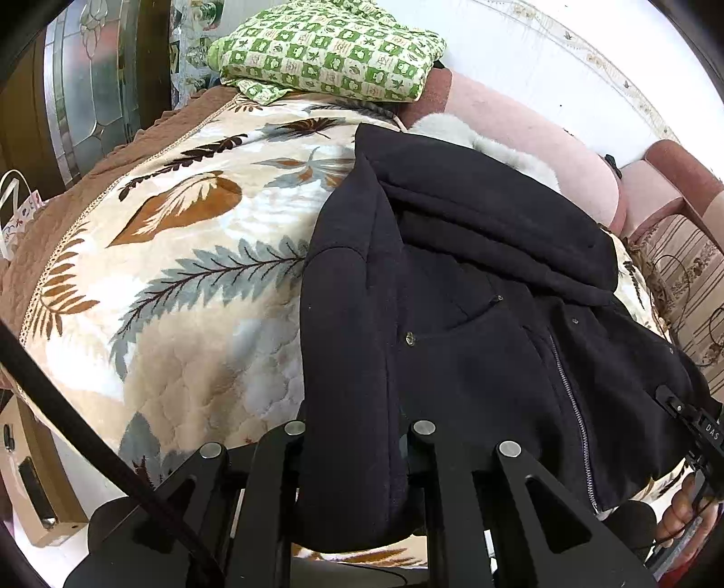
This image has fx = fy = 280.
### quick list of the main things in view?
bed, dark garment, patterned pillow, padded headboard, gripper

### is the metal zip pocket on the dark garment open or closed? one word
closed

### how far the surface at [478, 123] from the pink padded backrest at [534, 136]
About 16.8 cm

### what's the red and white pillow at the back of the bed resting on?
The pillow is green and white, not red and white, and it's resting on the bed.

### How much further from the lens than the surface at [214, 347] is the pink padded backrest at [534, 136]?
About 34.6 cm

